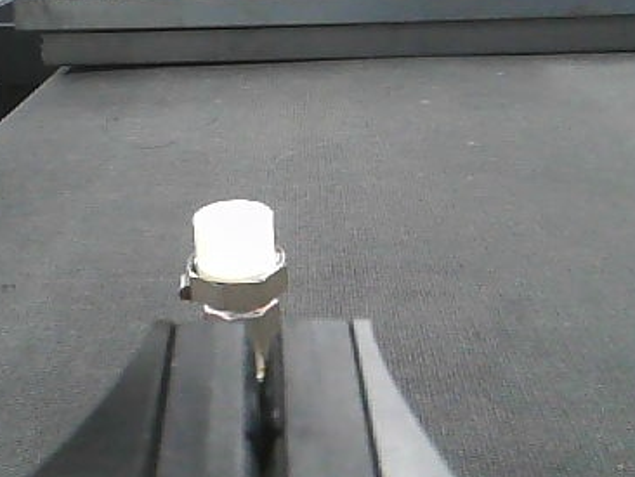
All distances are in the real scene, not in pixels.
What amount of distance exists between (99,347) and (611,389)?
9.09 inches

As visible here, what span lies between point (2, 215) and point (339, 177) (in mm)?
236

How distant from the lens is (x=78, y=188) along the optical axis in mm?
611

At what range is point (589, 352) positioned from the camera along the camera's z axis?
0.41 meters

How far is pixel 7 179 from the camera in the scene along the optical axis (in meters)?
0.64

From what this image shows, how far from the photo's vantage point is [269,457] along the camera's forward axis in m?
0.09

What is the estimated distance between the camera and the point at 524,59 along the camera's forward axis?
2.949 ft

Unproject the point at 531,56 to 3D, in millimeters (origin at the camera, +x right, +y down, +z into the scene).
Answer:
(226, -193, 915)

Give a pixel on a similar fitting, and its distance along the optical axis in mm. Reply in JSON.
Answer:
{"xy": [235, 262], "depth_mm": 331}

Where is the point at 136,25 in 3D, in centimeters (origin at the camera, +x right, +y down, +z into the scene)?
(-19.8, -23.3, 91.1)

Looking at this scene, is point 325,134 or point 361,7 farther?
point 361,7

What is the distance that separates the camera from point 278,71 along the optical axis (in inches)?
35.06

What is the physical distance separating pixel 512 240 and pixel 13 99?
1.05 metres

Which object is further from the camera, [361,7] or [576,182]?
[361,7]

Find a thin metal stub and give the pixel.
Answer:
(261, 359)

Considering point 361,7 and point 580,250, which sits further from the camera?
point 361,7

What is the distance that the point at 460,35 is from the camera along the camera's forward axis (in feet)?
3.00

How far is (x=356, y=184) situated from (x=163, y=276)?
17.5cm

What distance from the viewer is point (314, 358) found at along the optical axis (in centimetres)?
9.9
